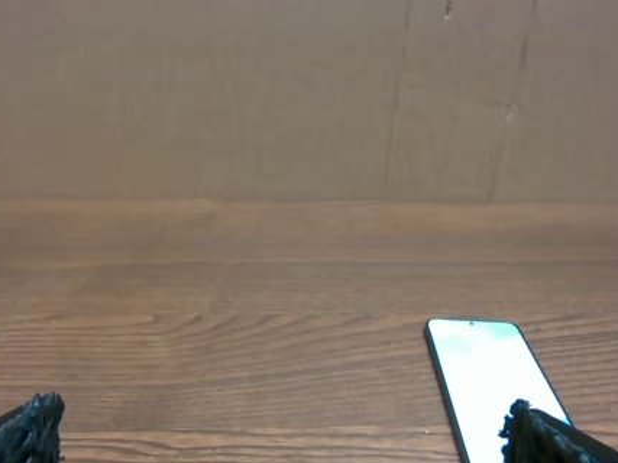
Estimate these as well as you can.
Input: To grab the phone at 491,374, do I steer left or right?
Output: Pretty sure it's right.
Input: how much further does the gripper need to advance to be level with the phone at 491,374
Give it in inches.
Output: The phone at 491,374 is 7.7 in ahead.
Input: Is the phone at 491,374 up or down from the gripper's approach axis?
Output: Shift down.
